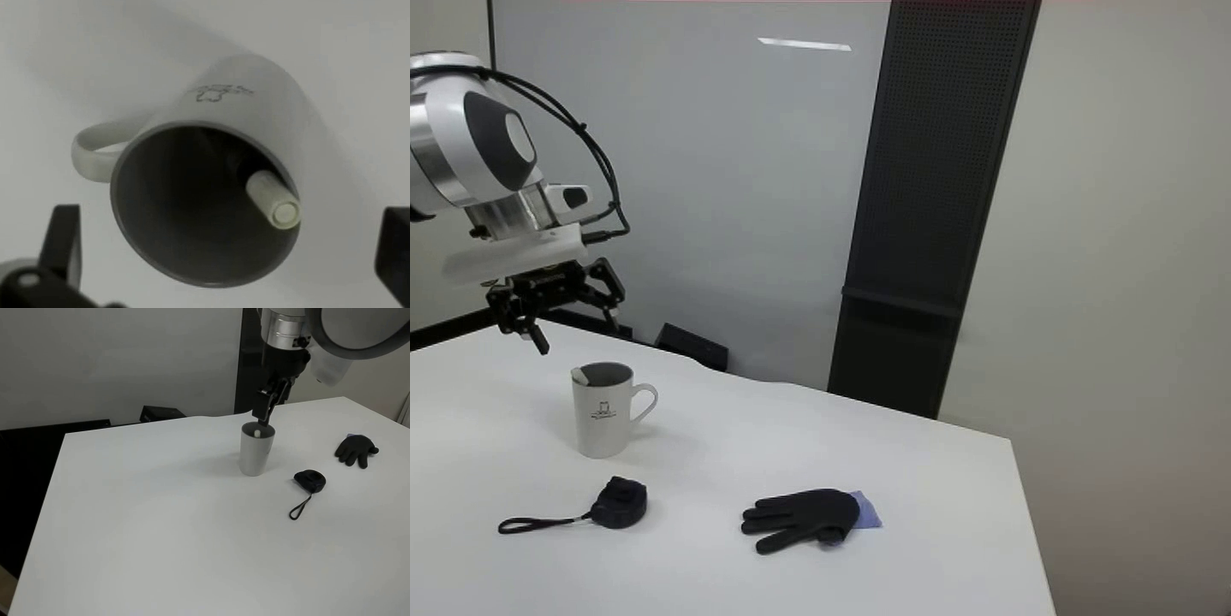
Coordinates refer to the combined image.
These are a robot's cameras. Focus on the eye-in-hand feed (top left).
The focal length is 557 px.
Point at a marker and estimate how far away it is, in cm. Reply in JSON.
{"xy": [270, 195], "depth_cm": 22.1}
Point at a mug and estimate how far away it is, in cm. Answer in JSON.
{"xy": [272, 101], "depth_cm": 27.1}
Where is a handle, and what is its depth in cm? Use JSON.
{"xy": [87, 160], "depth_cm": 28.5}
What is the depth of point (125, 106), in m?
0.38
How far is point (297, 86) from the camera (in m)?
0.33
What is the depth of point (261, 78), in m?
0.29
